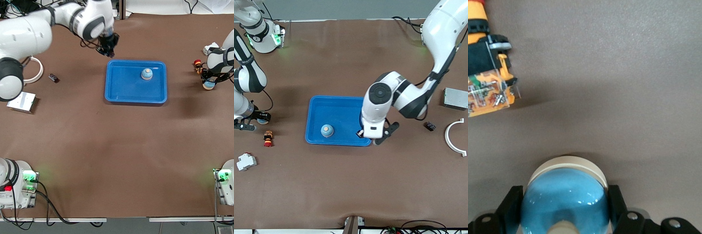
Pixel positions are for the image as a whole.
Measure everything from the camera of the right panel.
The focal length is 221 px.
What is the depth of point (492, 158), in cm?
16.5
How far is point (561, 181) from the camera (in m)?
0.13
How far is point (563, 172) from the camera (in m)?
0.14
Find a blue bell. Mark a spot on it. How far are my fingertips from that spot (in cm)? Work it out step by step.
Where the fingertips would meet: pixel (564, 195), depth ≈ 16.4 cm
Blue bell: pixel (564, 209), depth ≈ 12.4 cm
Ahead = object depth - fingertip depth = 12.4 - 16.4 = -4.0 cm
Right of the fingertips ≈ 0.3 cm
Down from the fingertips ≈ -0.6 cm
Total distance = √(ahead² + right² + down²) = √((-4.0)² + 0.3² + (-0.6)²) = 4.1 cm
